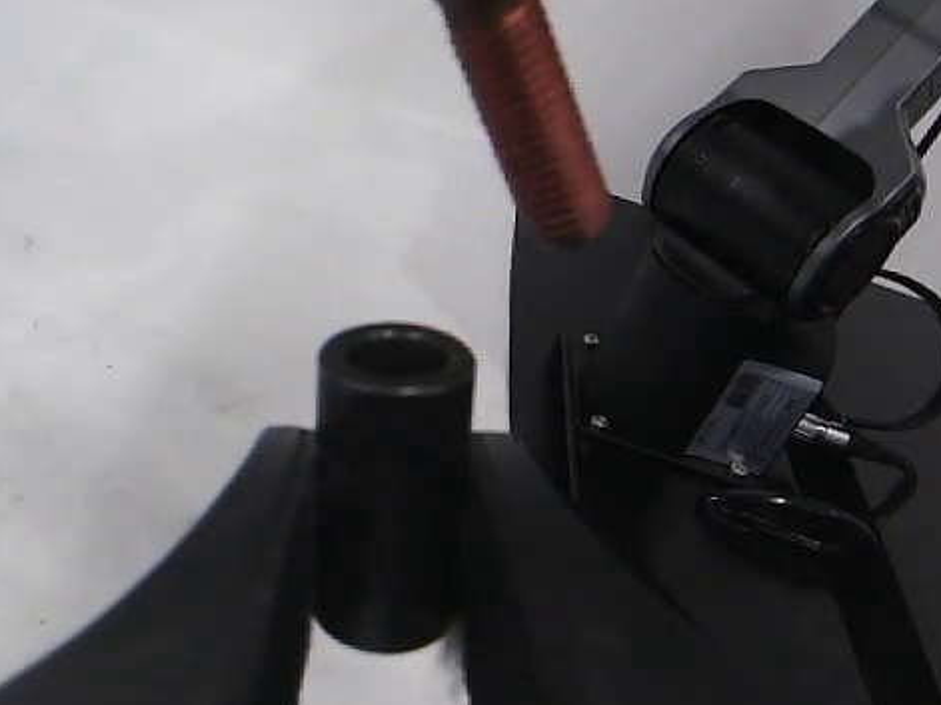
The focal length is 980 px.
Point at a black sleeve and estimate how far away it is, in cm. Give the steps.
Location: (396, 484)
Edges: (386, 654), (398, 322)
Apparent size = sqrt((398 - 386)**2 + (654 - 322)**2) = 332 px
True size ~ 3.7 cm
Depth = focal length * true size / apparent size = 980 * 3.7 / 332 = 10.9 cm
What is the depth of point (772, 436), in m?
0.46
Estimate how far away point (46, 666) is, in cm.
7.0
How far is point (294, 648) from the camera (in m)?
0.10
